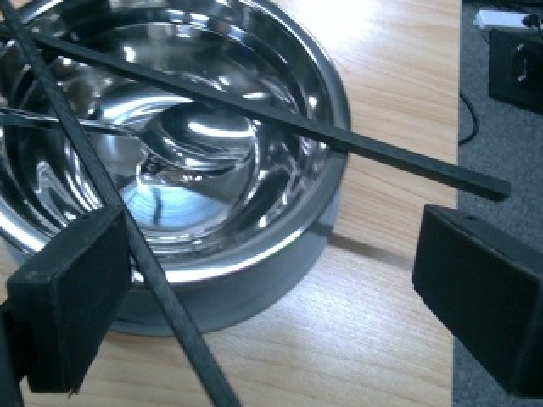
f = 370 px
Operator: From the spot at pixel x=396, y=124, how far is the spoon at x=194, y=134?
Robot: 11.3 cm.
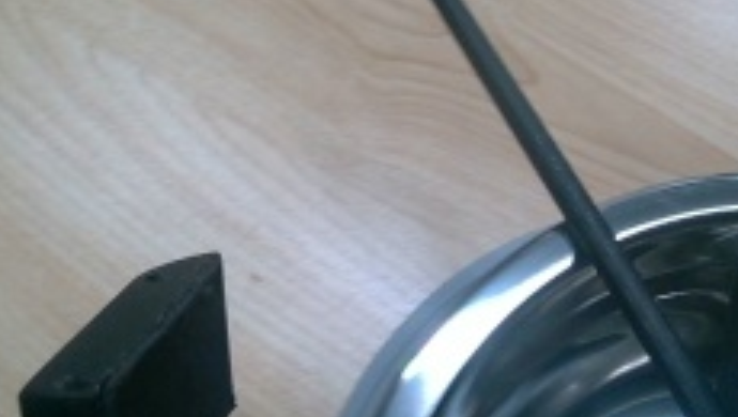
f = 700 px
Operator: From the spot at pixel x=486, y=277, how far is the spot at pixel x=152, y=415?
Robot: 5.0 cm.
